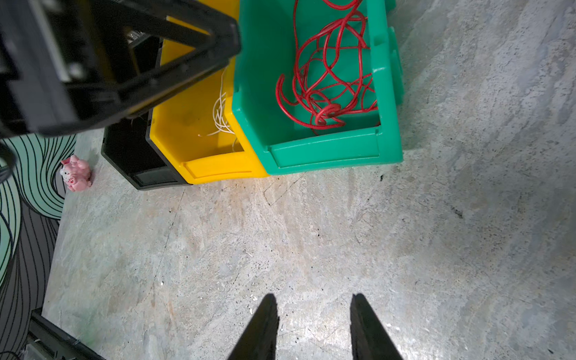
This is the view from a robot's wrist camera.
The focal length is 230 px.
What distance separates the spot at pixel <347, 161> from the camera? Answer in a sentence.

The depth is 17.6 centimeters.

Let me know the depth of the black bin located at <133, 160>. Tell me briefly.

Maybe 34.0 centimeters.

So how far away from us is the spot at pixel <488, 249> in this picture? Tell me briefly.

Approximately 14.3 centimeters.

